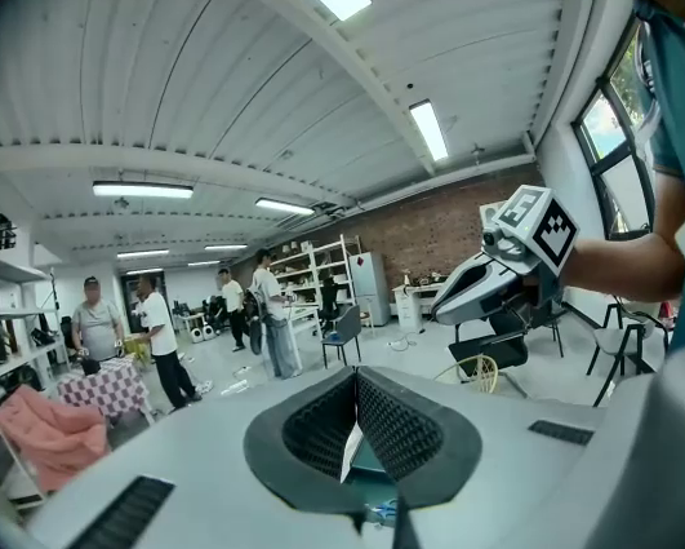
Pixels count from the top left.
camera-to-spot at pixel [339, 282] distance (m):
5.33
range to the spot at pixel [204, 213] (m):
4.25
the spot at pixel [332, 264] observed depth (m):
5.50
